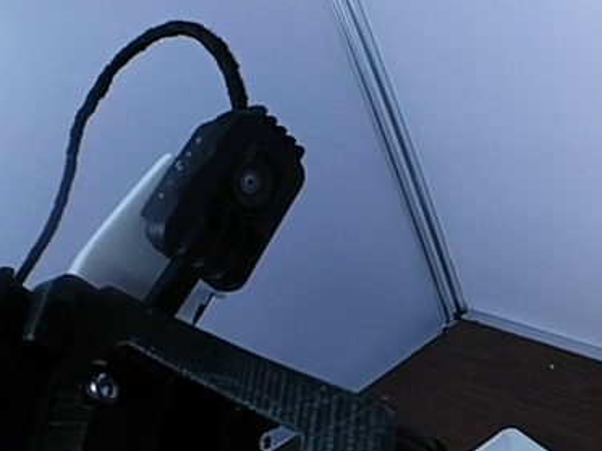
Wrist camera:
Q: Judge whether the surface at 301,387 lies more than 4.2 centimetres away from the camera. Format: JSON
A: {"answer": true}
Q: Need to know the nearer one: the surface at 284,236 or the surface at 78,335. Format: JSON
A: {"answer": "surface at 78,335"}
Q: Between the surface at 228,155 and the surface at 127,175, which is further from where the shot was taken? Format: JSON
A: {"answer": "surface at 127,175"}
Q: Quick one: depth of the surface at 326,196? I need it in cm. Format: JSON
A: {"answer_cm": 73.9}
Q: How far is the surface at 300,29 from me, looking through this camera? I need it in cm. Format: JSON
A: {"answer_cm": 70.4}
